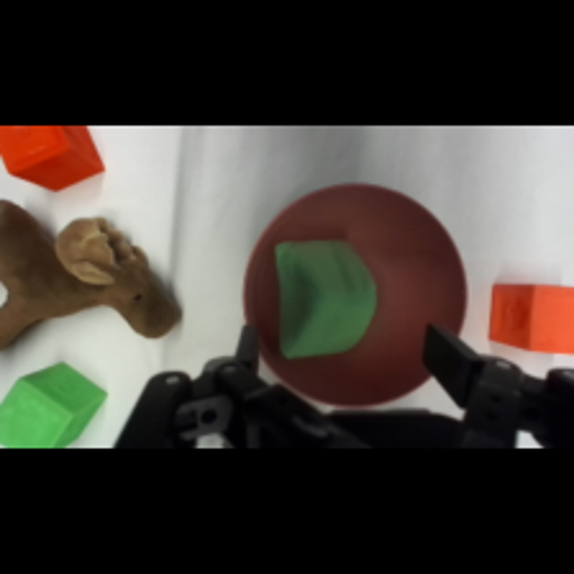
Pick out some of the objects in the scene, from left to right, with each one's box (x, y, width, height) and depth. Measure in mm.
brown plush toy: [0, 200, 182, 148], 246 mm
green block: [0, 364, 108, 84], 265 mm
orange block: [0, 126, 105, 66], 259 mm
red bowl: [243, 184, 223, 223], 279 mm
orange block: [489, 284, 85, 70], 267 mm

